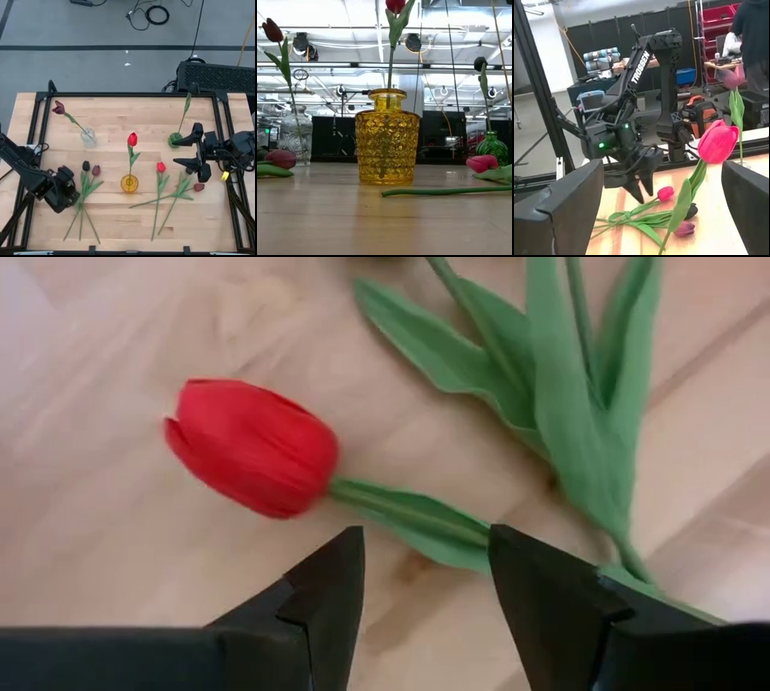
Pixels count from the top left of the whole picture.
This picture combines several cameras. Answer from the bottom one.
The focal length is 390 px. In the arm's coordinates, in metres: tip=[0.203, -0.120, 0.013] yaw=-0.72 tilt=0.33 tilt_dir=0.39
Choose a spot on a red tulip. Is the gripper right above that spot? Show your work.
Red tulip: pixel (251, 448)
Spot straight below the gripper: (407, 529)
Offset right in the picture ~ -0.047 m
Offset up in the picture ~ 0.028 m
Picture right, in the arm's axes = (cos(yaw), sin(yaw)) = (cos(-0.72), sin(-0.72)) = (0.752, -0.659)
Picture up, in the arm's axes = (-sin(yaw), cos(yaw)) = (0.659, 0.752)
Move = offset right * picture right + offset up * picture up = -0.047 * (0.752, -0.659) + 0.028 * (0.659, 0.752) = (-0.017, 0.052) m
Goal = tip + move = (0.203, -0.120) + (-0.017, 0.052) = (0.186, -0.068) m
Length of the move = sqrt((-0.017)**2 + 0.052**2) = 0.055 m
Lined up (within 0.02 m)? 0.055 >= 0.02, so no
